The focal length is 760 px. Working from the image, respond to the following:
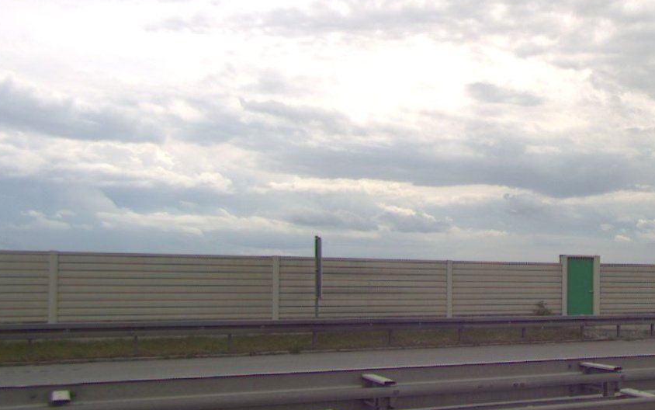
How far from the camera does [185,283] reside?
19.6 meters

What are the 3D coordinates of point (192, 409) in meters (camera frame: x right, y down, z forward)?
(-0.87, 1.31, 5.30)

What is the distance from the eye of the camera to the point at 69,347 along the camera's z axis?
1023 cm

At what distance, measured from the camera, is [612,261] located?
2339 centimetres

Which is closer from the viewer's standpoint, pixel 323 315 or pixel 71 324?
pixel 71 324

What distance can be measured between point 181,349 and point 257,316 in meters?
1.78

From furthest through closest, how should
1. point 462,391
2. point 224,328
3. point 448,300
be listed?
point 448,300, point 224,328, point 462,391

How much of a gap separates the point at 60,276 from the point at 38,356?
985 mm

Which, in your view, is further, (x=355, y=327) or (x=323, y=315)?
(x=355, y=327)

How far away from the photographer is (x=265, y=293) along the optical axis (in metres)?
20.3

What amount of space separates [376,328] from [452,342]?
258 centimetres

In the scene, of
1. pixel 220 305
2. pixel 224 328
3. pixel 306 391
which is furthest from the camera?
pixel 220 305

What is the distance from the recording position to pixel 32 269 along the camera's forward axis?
33.6 ft

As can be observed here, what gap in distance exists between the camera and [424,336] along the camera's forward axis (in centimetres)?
1965

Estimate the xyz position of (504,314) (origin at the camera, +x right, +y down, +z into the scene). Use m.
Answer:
(4.80, 2.86, 20.24)

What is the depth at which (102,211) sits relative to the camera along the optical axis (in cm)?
1059

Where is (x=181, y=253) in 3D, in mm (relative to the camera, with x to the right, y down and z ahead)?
(-3420, 1173, 19752)

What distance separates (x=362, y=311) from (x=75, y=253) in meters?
9.74

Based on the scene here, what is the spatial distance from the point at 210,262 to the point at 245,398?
600 inches

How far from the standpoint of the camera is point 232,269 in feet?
66.0

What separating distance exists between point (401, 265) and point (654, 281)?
8.90 meters

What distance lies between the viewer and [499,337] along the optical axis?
20176 millimetres

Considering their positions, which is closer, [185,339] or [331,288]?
[185,339]
